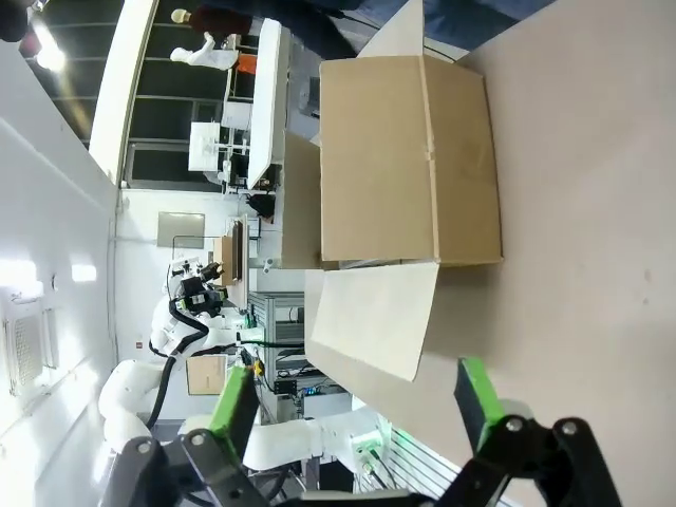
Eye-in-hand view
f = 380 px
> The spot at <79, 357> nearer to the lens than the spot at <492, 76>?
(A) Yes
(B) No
(B) No
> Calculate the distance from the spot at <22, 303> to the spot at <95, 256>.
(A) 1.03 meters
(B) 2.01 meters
(B) 2.01 meters
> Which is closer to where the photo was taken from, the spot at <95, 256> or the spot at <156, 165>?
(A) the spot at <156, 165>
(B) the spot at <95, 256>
(B) the spot at <95, 256>
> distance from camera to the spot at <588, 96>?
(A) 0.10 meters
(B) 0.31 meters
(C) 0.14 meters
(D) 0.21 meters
(B) 0.31 meters
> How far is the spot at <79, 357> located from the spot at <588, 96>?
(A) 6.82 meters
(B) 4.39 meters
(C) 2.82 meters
(B) 4.39 meters
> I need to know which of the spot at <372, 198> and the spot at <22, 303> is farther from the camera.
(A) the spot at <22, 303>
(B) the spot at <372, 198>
(A) the spot at <22, 303>
